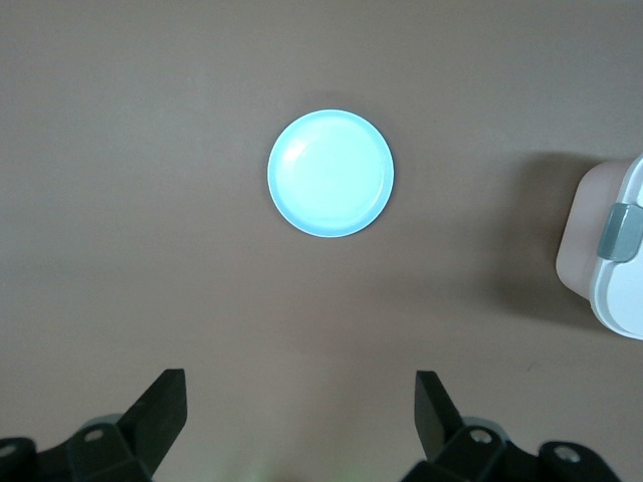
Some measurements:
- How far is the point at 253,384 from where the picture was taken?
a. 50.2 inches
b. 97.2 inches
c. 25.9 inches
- c
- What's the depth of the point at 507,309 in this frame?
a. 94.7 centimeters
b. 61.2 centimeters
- b
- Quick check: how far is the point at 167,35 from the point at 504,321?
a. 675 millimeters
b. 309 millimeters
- a
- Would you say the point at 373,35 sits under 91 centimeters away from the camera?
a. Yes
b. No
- a
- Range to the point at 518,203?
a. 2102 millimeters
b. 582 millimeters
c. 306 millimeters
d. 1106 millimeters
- b
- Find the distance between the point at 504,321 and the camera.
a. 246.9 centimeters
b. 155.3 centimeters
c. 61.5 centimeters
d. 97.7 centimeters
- c
